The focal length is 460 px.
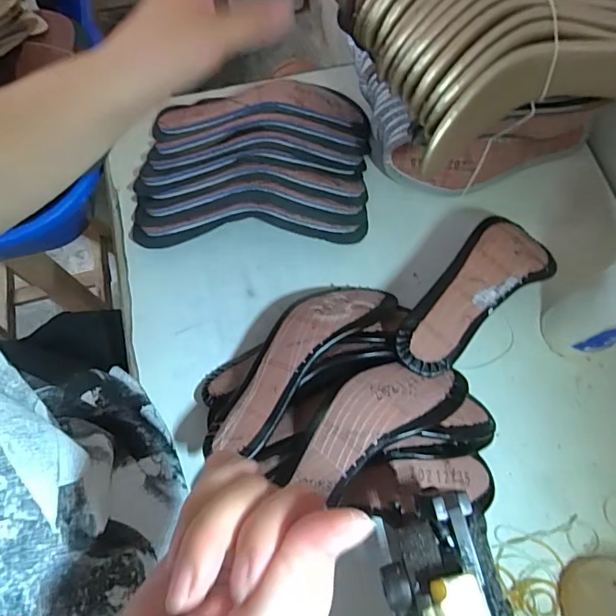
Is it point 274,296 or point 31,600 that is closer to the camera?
point 31,600

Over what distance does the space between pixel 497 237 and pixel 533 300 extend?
80mm

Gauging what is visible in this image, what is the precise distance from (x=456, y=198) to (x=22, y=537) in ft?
1.480

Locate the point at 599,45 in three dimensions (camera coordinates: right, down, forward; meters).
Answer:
(0.203, -0.183, 0.318)

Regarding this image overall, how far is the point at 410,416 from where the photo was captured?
32.2cm

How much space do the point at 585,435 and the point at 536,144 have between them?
280mm

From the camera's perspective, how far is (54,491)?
0.219m

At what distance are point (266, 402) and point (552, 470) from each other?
0.255 meters

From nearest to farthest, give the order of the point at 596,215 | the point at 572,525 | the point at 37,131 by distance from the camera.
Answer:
the point at 37,131
the point at 572,525
the point at 596,215

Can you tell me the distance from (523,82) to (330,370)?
0.870 feet

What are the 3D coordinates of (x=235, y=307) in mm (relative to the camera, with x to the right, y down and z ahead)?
(-72, 0, 450)

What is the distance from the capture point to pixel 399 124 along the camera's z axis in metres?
0.445

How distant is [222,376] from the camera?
1.357 ft

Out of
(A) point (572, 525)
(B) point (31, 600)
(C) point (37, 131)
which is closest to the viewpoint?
(B) point (31, 600)

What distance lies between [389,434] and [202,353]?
0.201 metres

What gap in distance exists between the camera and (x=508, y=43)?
1.013ft

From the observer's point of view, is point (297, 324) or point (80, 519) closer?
point (80, 519)

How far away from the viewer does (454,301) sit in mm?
374

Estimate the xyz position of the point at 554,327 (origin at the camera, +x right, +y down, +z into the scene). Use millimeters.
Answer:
(223, 18, 413)

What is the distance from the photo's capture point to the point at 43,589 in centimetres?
21.6

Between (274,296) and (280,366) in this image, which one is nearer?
(280,366)

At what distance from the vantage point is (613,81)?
341 millimetres

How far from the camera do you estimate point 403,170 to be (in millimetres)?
461
